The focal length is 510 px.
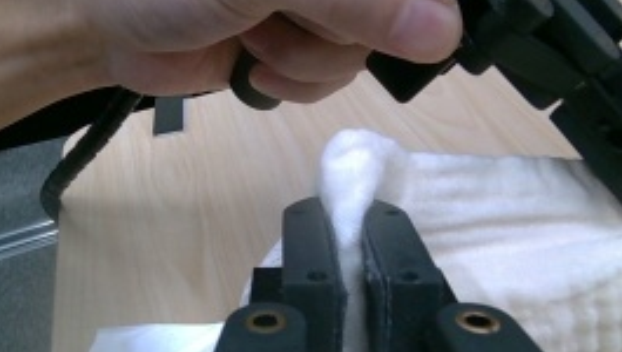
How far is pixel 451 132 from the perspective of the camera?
317 mm

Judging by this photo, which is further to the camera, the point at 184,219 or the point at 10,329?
the point at 10,329

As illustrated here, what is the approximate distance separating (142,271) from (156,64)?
0.12 m

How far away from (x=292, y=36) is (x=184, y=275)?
0.14 m

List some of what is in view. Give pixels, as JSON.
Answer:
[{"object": "white cloth", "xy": [550, 247]}]

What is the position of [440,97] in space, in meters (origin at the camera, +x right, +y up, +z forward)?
(0.086, 0.052, 0.347)

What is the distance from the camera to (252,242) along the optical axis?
0.858ft

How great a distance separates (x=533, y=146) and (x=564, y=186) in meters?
0.18

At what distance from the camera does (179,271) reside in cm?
25.2

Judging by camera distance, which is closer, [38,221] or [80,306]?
[80,306]

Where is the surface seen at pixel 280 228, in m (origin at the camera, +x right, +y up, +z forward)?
(-0.016, -0.028, 0.268)

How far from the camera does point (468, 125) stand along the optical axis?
12.65 inches

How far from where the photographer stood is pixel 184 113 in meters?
0.36

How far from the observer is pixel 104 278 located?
25.2 cm

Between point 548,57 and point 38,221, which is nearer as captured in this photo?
point 548,57

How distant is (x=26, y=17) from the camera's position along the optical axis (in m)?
0.17

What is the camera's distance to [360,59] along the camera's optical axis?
16.4 centimetres

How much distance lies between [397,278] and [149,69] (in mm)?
130
